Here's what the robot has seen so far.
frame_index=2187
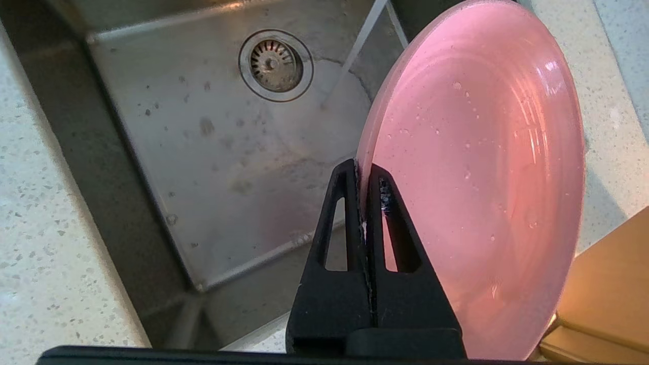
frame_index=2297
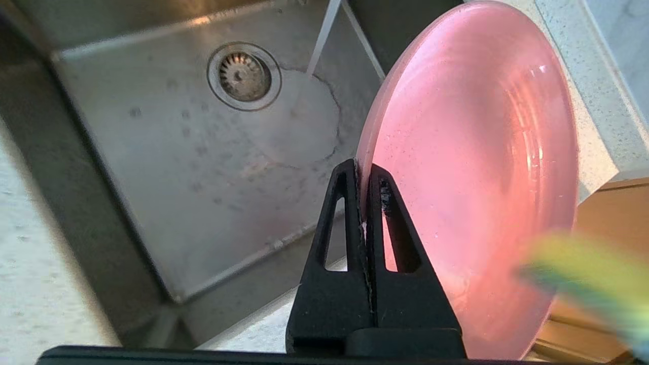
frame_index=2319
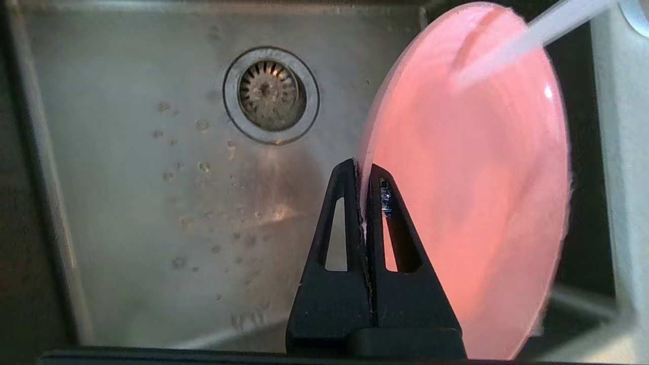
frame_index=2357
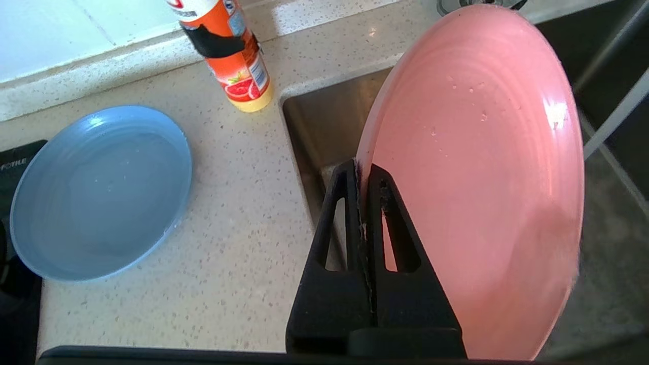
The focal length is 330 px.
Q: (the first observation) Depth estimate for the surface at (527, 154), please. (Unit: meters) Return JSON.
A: {"result_m": 0.199}
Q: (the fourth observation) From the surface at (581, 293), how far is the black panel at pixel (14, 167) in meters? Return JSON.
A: {"result_m": 0.715}
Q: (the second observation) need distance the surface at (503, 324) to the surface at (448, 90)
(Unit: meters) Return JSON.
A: {"result_m": 0.131}
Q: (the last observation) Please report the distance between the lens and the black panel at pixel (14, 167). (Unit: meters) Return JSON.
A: {"result_m": 0.393}
